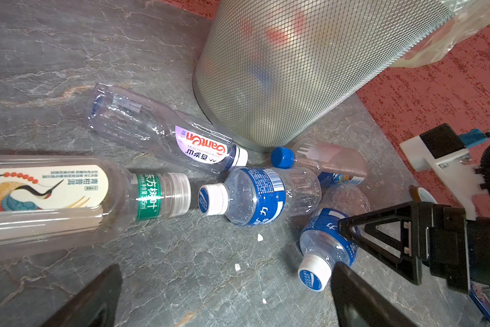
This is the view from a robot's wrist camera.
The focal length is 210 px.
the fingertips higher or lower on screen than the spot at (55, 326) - Higher.
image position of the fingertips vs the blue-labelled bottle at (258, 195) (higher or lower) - Lower.
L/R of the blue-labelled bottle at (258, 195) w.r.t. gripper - Right.
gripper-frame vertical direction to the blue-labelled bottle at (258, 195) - Down.
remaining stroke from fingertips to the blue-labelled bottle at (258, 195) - 12 centimeters.
